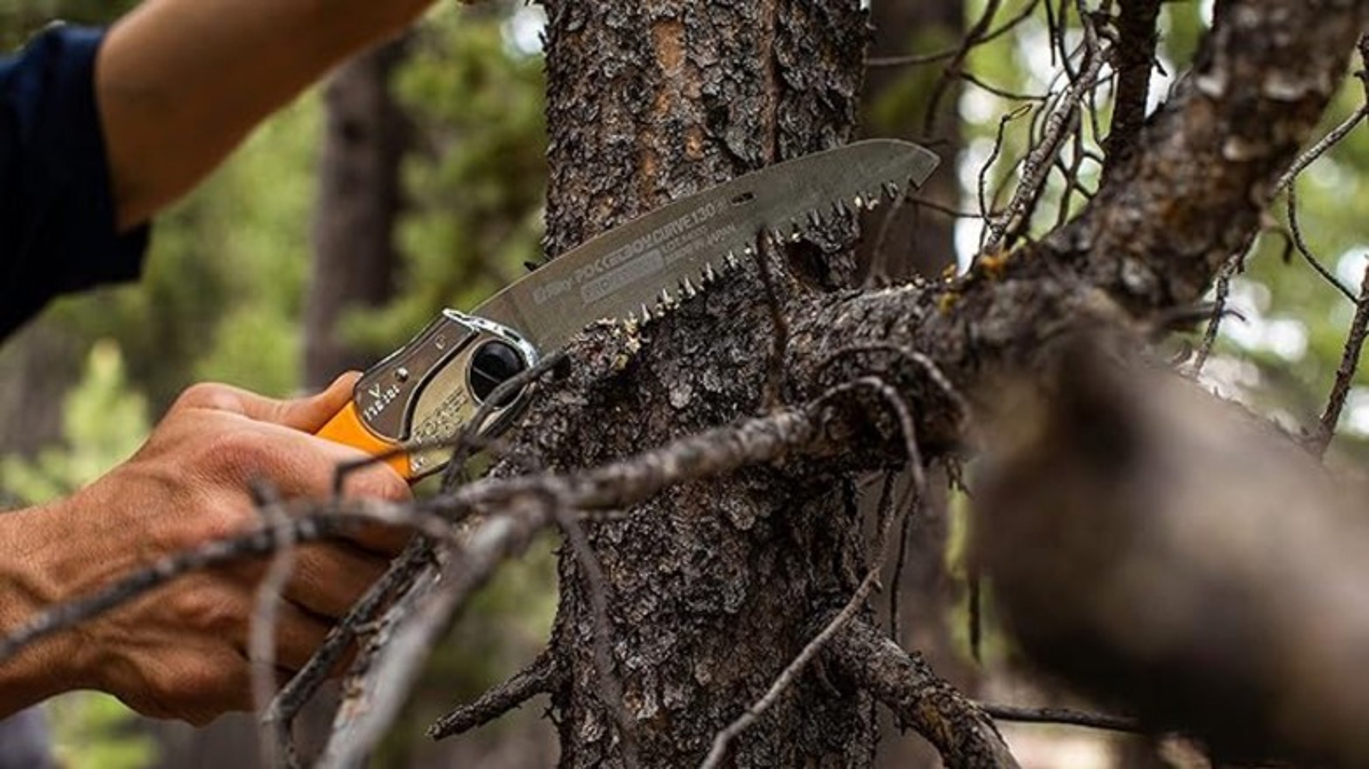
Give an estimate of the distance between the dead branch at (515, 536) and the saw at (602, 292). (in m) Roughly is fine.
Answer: 0.21 m
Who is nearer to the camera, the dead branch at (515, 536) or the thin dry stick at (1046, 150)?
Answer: Looks like the dead branch.
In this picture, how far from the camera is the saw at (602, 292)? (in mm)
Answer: Maybe 771 mm.
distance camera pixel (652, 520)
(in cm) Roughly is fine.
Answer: It's 76 cm away.
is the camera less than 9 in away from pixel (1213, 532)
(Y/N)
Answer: N
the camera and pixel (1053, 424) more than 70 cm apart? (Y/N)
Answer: N
